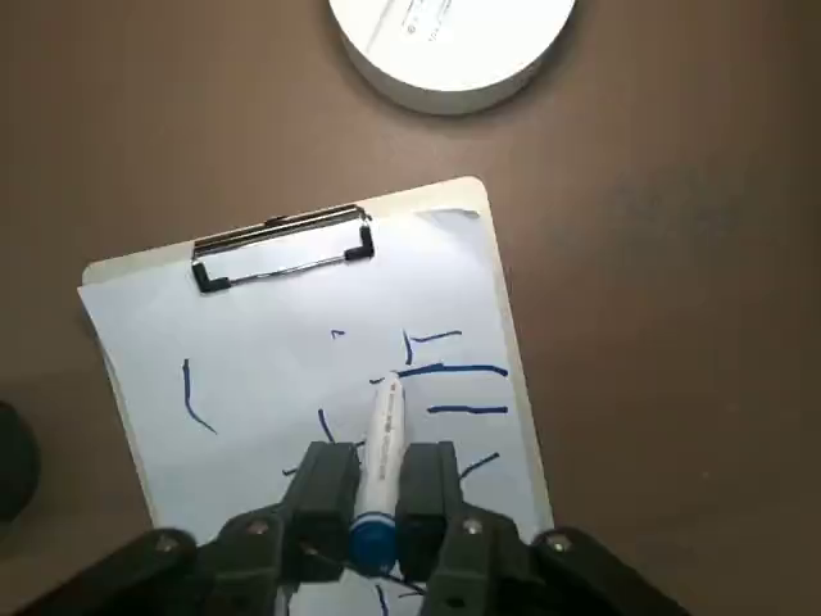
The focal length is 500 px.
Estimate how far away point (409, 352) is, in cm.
26.9
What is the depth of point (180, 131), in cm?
26.0
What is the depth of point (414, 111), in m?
0.26
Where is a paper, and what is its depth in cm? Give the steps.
Position in the image: (235, 377)
Endpoints: (132, 449), (508, 367)
Apparent span = sqrt((508 - 132)^2 + (449 - 367)^2) = 385 px
True span: about 21.4 cm
Depth = focal length * true span / apparent span = 500 * 21.4 / 385 = 27.8 cm
